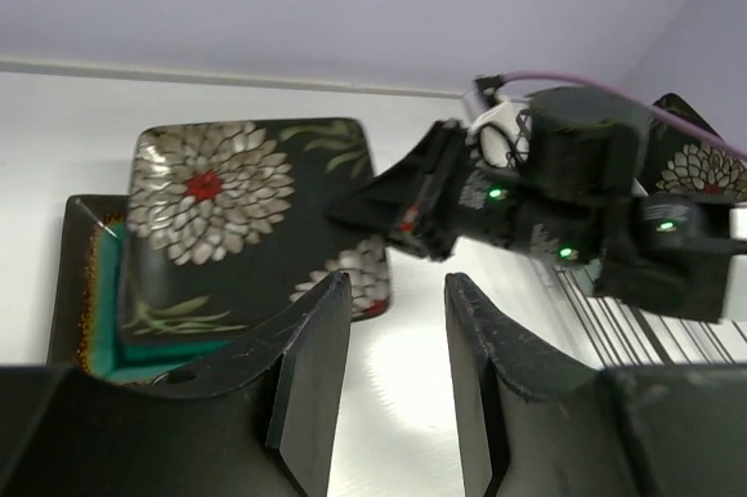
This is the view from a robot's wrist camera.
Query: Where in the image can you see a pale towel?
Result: not in the image
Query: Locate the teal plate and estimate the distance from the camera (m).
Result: 92,296, 0.391 m
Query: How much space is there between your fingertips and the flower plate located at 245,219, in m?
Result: 0.266
